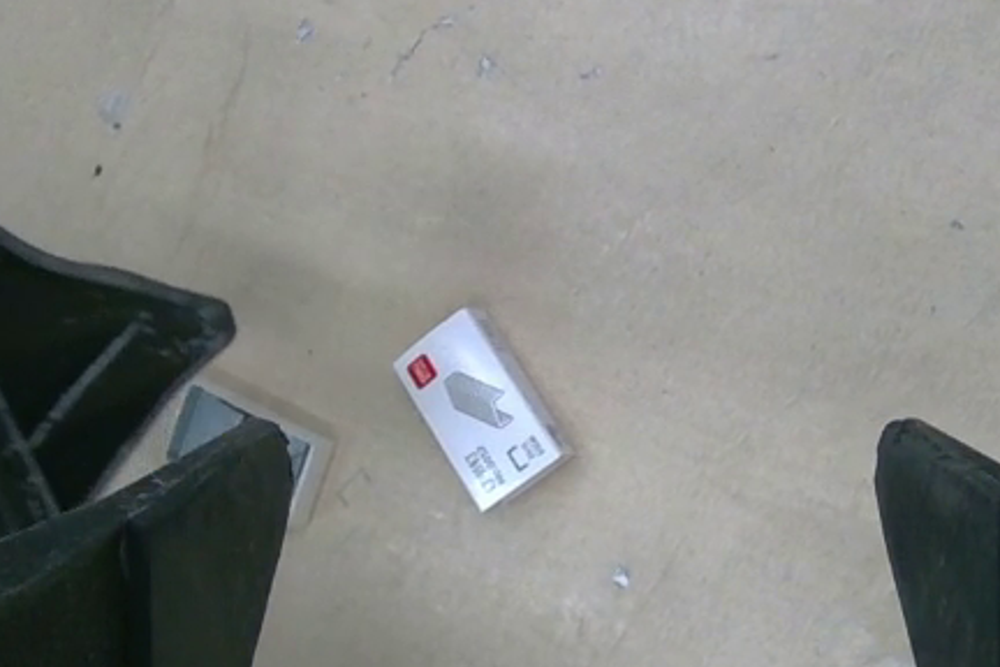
1. Let's figure out how wide the small white box at (482, 408) is.
[1] 1.9 cm
[2] 1.1 cm
[3] 3.3 cm
[3] 3.3 cm
2. Distance of the small white box at (482, 408) from the lens?
[1] 45.8 cm
[2] 70.1 cm
[3] 29.9 cm
[3] 29.9 cm
3. Length of the small white box at (482, 408) (longest side)?
[1] 5.5 cm
[2] 7.9 cm
[1] 5.5 cm
